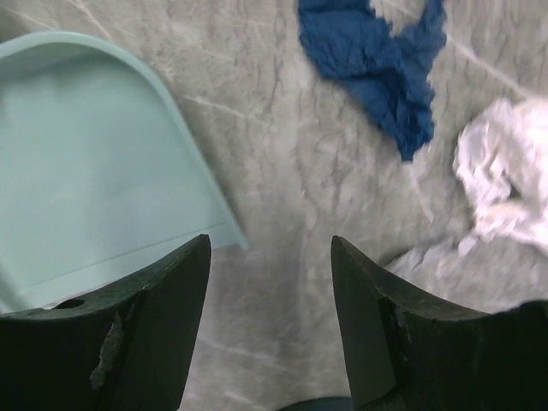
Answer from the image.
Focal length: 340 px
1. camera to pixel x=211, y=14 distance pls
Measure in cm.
About 14.9 centimeters.
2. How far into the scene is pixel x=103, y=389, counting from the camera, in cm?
About 6.7 centimeters.
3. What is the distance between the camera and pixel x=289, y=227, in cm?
About 20.0 centimeters.
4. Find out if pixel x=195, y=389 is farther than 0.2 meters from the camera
Yes.
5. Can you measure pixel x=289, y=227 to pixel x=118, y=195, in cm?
About 9.6 centimeters.
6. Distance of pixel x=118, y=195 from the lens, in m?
About 0.180 meters.
